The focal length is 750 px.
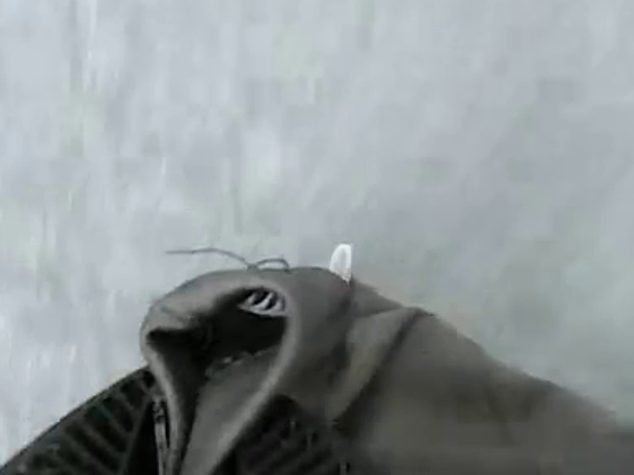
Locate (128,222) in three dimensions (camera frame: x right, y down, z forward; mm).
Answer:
(-53, -4, 206)

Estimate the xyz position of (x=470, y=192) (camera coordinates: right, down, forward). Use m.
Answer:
(0.046, -0.013, 0.233)

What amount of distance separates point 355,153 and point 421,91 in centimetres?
2.8

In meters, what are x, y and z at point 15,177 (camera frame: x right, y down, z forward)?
(-0.082, -0.016, 0.199)

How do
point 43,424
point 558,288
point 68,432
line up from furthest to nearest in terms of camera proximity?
point 558,288 > point 43,424 > point 68,432

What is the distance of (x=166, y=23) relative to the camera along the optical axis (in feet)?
0.70

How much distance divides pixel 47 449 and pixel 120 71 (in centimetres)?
13.5

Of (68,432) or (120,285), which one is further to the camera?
(120,285)

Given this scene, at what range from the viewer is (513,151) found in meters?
0.24

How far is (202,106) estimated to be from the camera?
214mm

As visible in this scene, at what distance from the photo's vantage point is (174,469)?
0.11 meters

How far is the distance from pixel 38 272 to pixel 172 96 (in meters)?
0.06

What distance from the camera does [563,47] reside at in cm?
24.4

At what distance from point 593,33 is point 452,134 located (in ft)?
0.18

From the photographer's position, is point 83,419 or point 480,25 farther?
point 480,25

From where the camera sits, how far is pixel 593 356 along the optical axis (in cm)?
23.6

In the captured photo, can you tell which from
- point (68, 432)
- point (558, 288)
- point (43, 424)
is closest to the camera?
point (68, 432)

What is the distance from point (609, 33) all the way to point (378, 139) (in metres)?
0.08

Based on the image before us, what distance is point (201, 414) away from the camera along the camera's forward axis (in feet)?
0.38

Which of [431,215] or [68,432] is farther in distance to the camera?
[431,215]

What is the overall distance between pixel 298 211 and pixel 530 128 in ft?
0.25

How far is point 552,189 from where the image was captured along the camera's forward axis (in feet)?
0.79

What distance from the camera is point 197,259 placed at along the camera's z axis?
0.21 meters
